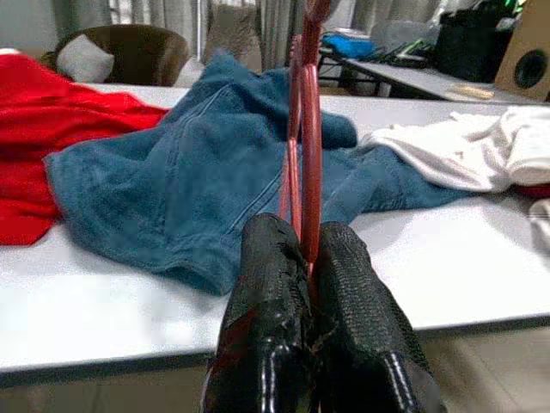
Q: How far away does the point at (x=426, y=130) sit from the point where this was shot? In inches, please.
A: 18.8
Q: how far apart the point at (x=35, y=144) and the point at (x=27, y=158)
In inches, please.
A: 0.6
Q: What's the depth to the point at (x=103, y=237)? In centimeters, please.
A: 24.4
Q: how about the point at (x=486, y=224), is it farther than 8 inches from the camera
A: yes
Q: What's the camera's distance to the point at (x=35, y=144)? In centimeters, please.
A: 30.3
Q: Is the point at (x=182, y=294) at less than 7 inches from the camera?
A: no
